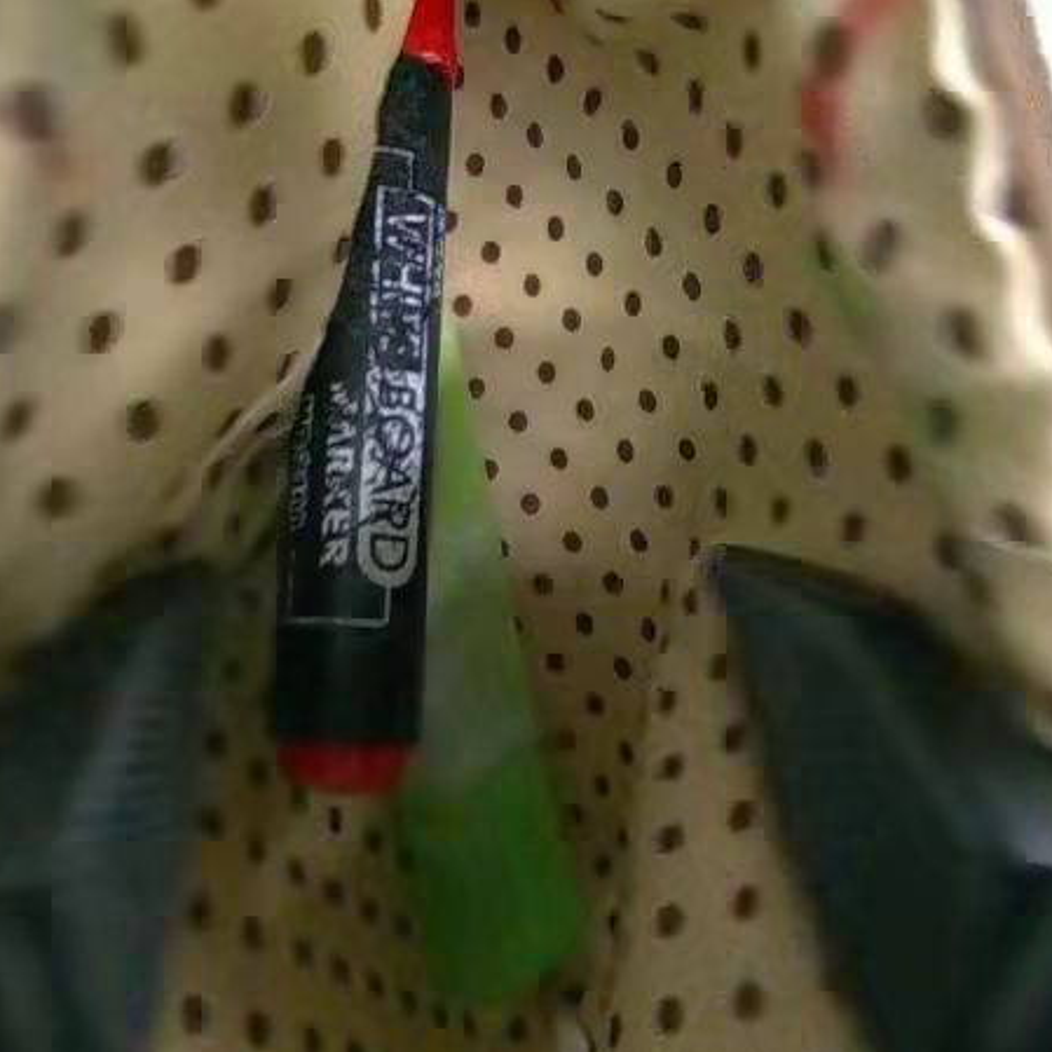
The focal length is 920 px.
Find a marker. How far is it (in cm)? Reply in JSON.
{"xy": [350, 619], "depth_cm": 11.2}
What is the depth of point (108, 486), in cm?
8.1
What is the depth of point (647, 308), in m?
0.13
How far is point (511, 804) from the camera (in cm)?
12.9
